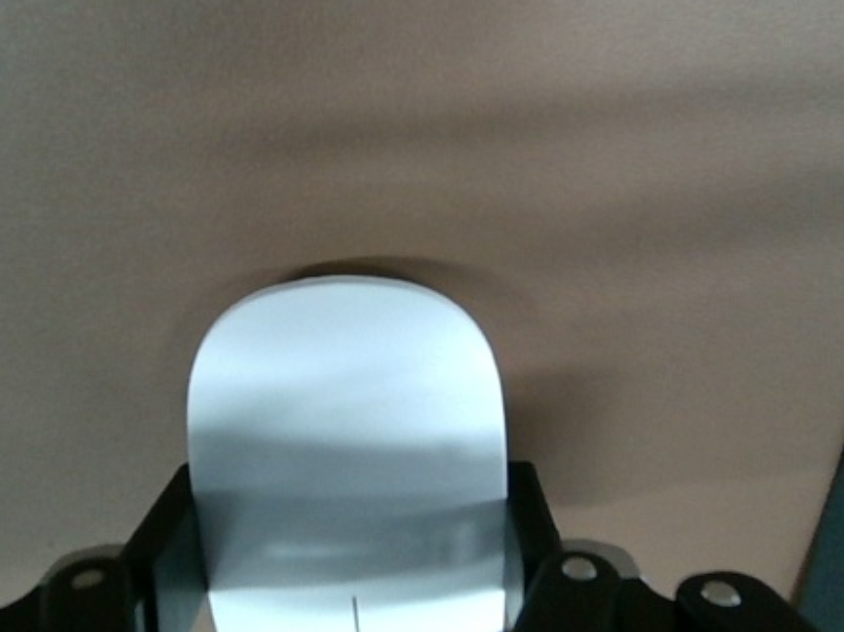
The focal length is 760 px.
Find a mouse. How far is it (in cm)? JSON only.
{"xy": [349, 437], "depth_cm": 13.7}
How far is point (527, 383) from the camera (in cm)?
15.1
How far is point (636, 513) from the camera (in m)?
0.165
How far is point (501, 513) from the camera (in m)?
0.143
